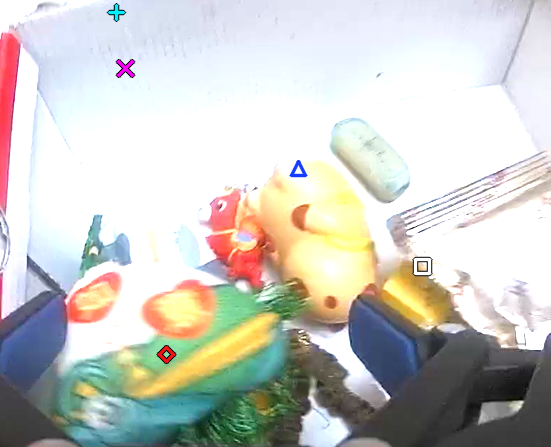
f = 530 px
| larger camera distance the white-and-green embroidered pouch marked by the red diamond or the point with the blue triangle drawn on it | The point with the blue triangle drawn on it. |
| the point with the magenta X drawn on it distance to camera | 9.5 inches. |
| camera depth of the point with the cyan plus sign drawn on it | 8.4 inches. |
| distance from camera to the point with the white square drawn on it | 8.3 inches. |
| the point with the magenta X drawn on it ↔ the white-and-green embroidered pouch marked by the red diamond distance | 6.4 inches. |
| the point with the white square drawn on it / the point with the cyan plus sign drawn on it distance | 6.7 inches. |
